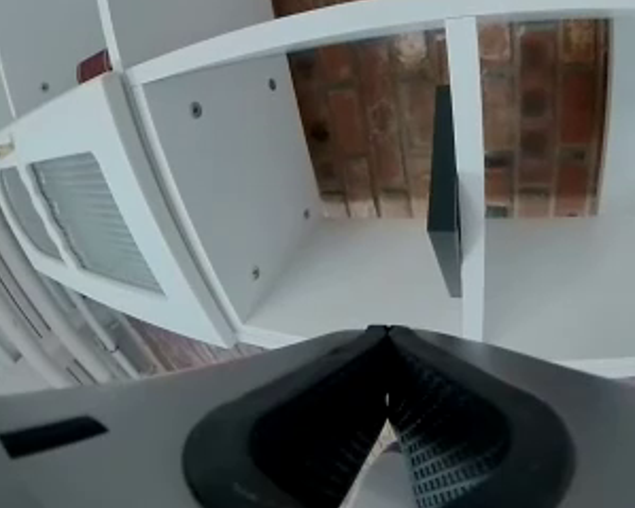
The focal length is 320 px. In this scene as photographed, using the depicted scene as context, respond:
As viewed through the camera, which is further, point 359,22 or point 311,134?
point 311,134

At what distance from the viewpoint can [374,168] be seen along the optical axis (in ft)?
1.69

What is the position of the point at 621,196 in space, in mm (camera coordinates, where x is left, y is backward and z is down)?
(-388, -298, -51)

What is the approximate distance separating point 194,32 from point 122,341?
1.67 metres

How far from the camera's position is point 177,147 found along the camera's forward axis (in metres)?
0.27

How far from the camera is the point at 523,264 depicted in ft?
1.04

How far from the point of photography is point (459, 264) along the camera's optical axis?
0.629 ft

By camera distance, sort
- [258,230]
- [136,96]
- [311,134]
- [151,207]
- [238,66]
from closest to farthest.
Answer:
[136,96] → [151,207] → [238,66] → [258,230] → [311,134]

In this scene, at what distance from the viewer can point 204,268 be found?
0.33 meters

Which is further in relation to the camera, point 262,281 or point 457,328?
point 262,281

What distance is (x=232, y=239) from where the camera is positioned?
1.122 feet

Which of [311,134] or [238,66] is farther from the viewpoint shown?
[311,134]

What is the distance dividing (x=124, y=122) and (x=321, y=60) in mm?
319

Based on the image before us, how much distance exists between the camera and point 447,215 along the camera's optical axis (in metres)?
0.16

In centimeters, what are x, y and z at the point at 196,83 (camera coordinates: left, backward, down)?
(11.8, -26.7, -14.8)

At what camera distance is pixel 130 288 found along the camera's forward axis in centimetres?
42.3

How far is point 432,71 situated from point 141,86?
1.190 feet

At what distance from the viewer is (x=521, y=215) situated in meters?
0.46

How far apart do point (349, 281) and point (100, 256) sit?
1.106ft

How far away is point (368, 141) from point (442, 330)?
325 mm

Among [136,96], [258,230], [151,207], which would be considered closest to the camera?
[136,96]

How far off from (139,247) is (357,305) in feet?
0.77

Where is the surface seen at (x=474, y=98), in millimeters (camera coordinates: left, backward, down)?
(-76, -131, -74)
